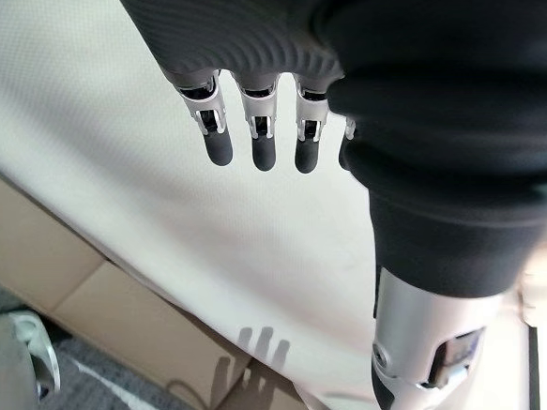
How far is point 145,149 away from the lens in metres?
0.237

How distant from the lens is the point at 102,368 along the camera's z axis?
458 mm

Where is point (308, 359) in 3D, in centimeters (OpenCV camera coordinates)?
(4.0, 17.2, 31.3)

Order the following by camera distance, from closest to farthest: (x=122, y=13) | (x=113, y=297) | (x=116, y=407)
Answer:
(x=122, y=13)
(x=113, y=297)
(x=116, y=407)

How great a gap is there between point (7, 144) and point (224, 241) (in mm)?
195

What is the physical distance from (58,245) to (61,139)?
4.19 inches

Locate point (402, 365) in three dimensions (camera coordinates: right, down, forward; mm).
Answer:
(32, 40, 70)

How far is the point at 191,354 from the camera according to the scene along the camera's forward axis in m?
0.323

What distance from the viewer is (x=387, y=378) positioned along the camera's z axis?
75mm

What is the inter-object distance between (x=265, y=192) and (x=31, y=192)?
0.711ft

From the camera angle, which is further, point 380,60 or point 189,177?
point 189,177

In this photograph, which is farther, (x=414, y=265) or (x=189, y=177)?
(x=189, y=177)

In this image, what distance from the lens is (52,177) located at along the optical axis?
26.4 cm

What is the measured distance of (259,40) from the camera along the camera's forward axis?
7.1 cm

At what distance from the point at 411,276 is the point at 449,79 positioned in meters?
0.037

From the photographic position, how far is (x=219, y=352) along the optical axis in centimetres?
33.2

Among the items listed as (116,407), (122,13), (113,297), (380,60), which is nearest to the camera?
(380,60)

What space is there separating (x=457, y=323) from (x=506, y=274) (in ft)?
0.046

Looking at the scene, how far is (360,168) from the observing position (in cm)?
6.2

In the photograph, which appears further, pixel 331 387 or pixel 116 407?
pixel 116 407

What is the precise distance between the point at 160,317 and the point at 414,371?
0.301m

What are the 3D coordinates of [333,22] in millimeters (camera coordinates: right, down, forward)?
(11, -32, 54)

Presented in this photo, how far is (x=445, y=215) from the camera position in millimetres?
51
